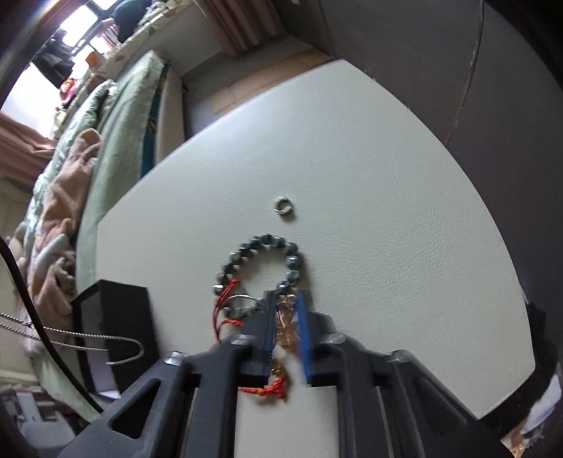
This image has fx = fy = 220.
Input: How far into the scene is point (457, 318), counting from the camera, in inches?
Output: Around 4 in
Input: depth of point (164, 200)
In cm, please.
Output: Around 21 cm
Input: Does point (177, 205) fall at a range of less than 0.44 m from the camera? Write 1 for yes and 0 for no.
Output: 1
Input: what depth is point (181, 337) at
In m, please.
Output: Around 0.16 m
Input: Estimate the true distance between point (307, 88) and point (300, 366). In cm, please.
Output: Around 25 cm
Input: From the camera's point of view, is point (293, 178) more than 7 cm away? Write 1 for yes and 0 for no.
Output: 1
